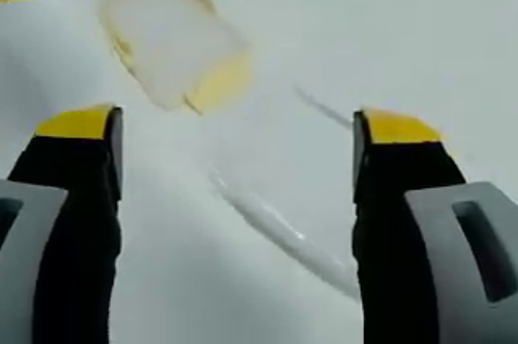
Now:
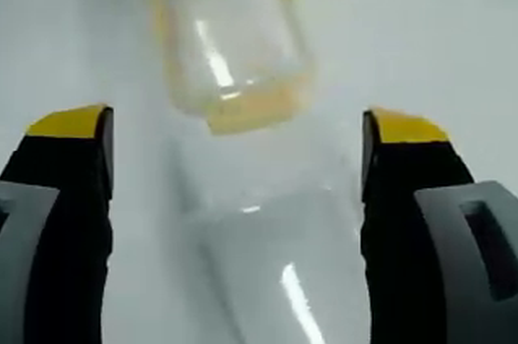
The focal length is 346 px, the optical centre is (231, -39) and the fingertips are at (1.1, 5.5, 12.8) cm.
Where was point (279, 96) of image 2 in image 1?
[233, 76]
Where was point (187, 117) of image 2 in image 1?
[170, 112]
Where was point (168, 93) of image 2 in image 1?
[149, 99]
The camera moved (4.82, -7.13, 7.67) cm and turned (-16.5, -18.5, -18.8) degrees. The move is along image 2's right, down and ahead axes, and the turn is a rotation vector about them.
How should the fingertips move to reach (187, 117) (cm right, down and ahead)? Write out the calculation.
Match in image 1: (170, 112)
Lens distortion: significant, but it mostly cancels in the depth
With the camera's turn undone = (170, 112) rotated by (16.5, 18.5, 18.8) degrees = (256, -4)
Shift in y = -4 - 117 = -121 px
Pixels from centre = -4 - (-39) = 35 px
Depth = (focal length * move down - pixels from centre * move ahead) / shift = (346 * (-7.13) - 35 * 7.67) / (-121) = (-2466.98 - 268.45) / (-121) = -2735.43 / (-121) = 22.6 cm
Right of the camera ~ -3.2 cm
Down from the camera ~ 11.1 cm
Offset = (right, down, depth) - fingertips = (-3.2, 11.1, 22.6) - (1.1, 5.5, 12.8) = (-4.3, 5.6, 9.8) cm
If I closed now, would that point be between the fingertips? no
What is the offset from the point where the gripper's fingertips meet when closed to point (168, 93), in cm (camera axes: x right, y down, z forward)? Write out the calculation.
Match in image 1: (149, 99)
Lens distortion: significant, but it mostly cancels in the depth
With the camera's turn undone = (149, 99) rotated by (16.5, 18.5, 18.8) degrees = (242, -22)
Shift in y = -22 - 93 = -115 px
Pixels from centre = -22 - (-39) = 17 px
Depth = (focal length * move down - pixels from centre * move ahead) / shift = (346 * (-7.13) - 17 * 7.67) / (-115) = (-2466.98 - 130.39) / (-115) = -2597.37 / (-115) = 22.6 cm
Right of the camera ~ -4.5 cm
Down from the camera ~ 9.2 cm
Offset = (right, down, depth) - fingertips = (-4.5, 9.2, 22.6) - (1.1, 5.5, 12.8) = (-5.6, 3.7, 9.8) cm
If I closed now, would that point be between the fingertips? no
